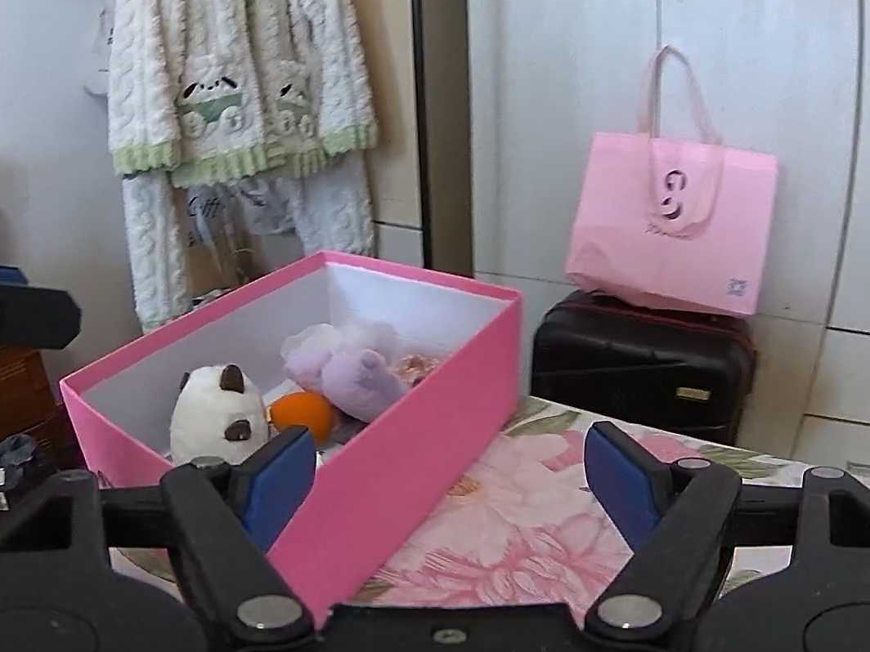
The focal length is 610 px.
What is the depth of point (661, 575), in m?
0.063
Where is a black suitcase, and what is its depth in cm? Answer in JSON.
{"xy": [672, 370], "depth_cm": 86.9}
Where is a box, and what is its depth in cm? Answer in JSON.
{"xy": [386, 481], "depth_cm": 33.4}
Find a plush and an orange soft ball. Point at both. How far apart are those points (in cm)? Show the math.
Plush: at (217, 418), depth ~ 37.3 cm
Orange soft ball: at (299, 407), depth ~ 42.2 cm
Gap across the image ~ 4.4 cm
Depth gap = 42.2 - 37.3 = 4.9 cm
Total distance = sqrt(gap across the image**2 + depth gap**2) = sqrt(4.4**2 + 4.9**2) = 6.6 cm
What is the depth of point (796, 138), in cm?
86.2
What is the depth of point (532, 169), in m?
1.102
